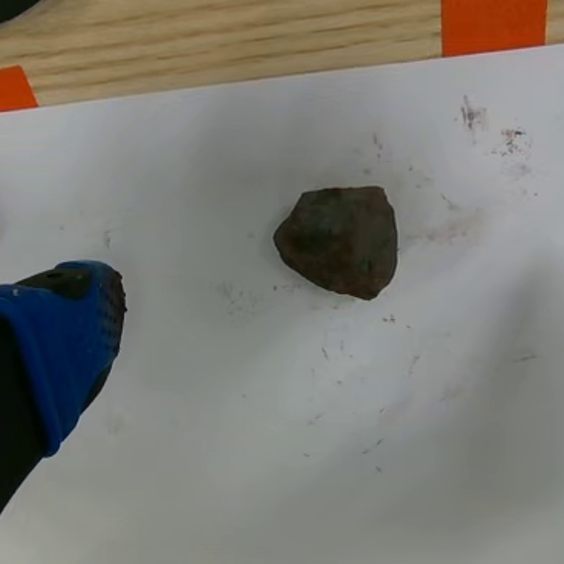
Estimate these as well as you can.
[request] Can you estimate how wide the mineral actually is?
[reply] 2.6 centimetres
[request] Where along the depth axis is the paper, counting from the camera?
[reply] 17.7 centimetres
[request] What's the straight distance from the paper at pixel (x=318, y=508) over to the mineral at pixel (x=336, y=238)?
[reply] 9.5 centimetres
